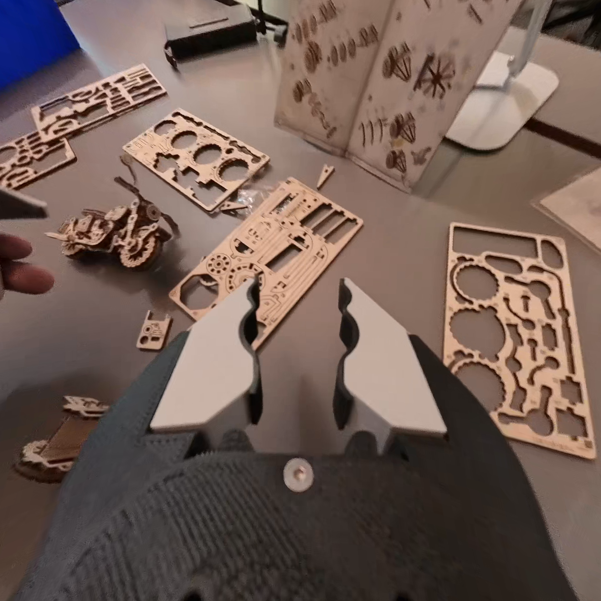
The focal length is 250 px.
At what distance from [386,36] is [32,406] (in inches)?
15.96

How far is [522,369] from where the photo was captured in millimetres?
177

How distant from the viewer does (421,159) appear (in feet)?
0.743

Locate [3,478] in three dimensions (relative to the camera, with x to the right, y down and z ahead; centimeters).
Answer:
(-20.8, 12.5, 17.7)

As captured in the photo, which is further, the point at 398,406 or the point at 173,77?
the point at 173,77

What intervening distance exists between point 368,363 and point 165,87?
46.3 cm

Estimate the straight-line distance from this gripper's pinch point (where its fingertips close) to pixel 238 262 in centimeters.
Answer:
9.6

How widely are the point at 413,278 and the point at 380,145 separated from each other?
0.136 metres

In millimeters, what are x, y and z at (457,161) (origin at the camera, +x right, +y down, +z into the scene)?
(160, -142, 258)

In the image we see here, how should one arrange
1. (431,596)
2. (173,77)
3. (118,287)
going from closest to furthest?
(431,596), (118,287), (173,77)

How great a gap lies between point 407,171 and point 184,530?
11.04 inches

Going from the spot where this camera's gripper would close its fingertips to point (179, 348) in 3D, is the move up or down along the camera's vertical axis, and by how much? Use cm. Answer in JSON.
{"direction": "down", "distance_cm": 3.1}

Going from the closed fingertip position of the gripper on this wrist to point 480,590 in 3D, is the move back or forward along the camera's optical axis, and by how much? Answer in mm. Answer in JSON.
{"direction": "back", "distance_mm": 115}

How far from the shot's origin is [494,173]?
249 mm

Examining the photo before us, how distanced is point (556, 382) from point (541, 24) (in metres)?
0.309

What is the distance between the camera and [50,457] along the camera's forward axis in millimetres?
152

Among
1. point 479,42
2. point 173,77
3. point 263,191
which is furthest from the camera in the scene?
point 173,77

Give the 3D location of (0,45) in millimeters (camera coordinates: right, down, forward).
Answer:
(-416, -353, 349)

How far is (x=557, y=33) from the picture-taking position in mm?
1492

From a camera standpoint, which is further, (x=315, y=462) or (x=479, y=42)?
(x=479, y=42)

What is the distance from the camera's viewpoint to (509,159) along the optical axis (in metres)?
0.254

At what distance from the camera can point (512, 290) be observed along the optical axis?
19.9cm

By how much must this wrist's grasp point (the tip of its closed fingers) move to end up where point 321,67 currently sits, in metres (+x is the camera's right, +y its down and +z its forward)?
(0.020, -0.202, 0.082)

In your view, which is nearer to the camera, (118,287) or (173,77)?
(118,287)

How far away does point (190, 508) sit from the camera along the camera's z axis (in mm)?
45

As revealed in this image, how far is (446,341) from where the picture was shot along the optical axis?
0.188 meters

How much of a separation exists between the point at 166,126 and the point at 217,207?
0.158 metres
